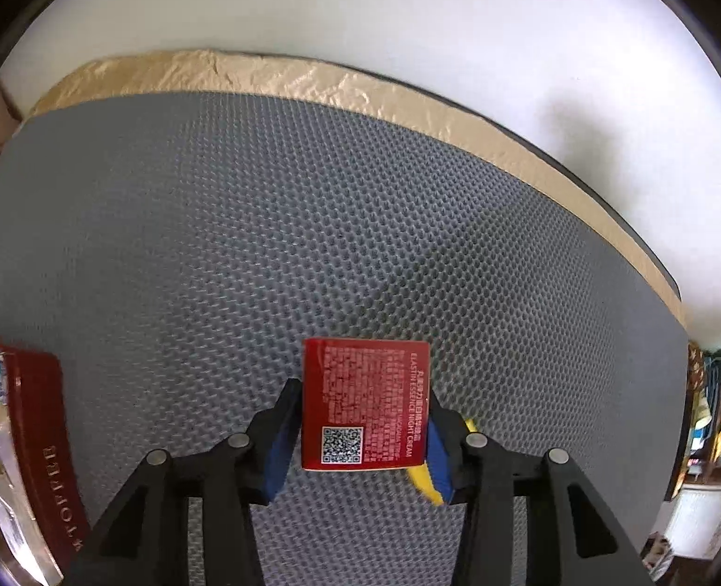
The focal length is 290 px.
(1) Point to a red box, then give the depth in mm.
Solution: x=365, y=404, 90 millimeters
